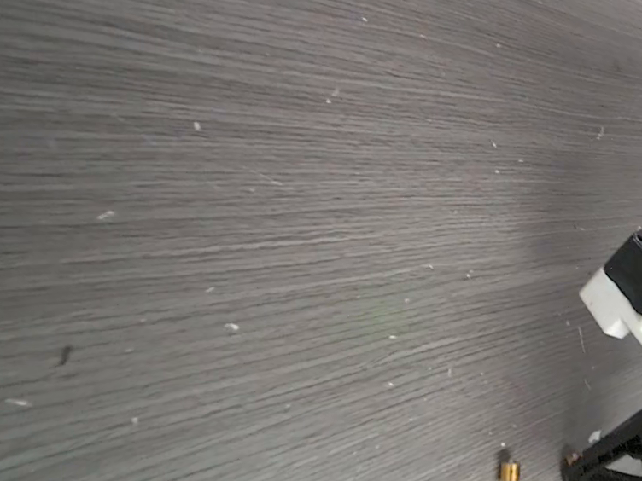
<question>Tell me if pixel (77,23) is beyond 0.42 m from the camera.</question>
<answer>no</answer>
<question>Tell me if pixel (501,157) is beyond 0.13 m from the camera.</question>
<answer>yes</answer>
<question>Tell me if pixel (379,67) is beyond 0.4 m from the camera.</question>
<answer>no</answer>
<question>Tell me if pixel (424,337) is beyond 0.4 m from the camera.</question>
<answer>no</answer>
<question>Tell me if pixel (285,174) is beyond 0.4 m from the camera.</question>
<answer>no</answer>
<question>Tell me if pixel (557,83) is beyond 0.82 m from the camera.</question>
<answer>no</answer>
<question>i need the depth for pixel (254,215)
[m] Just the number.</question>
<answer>0.247</answer>
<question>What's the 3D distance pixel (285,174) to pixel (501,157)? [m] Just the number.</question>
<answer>0.127</answer>
